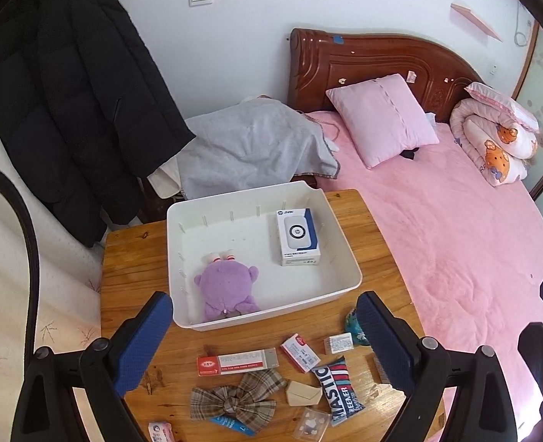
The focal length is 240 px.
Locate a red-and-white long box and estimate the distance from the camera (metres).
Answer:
[238,362], 0.353 metres

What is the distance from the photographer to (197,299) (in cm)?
43.0

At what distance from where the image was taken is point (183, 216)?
0.462m

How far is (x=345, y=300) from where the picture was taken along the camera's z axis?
468 mm

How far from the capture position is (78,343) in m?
0.318

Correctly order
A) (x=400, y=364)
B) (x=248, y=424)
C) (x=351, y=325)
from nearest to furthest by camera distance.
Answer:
(x=400, y=364) < (x=248, y=424) < (x=351, y=325)

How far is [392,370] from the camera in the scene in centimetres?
6.8

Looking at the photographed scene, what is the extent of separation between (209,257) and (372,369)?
41.0cm

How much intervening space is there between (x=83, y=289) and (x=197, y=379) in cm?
32.1

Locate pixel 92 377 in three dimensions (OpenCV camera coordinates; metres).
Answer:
(-0.054, 0.047, 0.044)

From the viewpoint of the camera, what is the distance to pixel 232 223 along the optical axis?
0.516 m

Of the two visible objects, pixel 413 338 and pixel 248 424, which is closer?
pixel 413 338

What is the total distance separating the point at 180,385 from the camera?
0.337 metres

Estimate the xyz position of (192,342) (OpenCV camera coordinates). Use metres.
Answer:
(-0.148, 0.231, 0.388)

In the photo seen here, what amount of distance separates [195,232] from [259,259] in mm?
152

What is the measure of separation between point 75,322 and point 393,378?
558mm

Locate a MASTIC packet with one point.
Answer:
(340, 392)

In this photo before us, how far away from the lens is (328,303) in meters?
0.468

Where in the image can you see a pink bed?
[435, 217]

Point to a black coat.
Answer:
[69, 105]

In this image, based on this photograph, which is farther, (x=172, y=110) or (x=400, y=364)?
(x=172, y=110)

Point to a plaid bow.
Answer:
[234, 398]

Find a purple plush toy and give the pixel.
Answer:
(227,286)
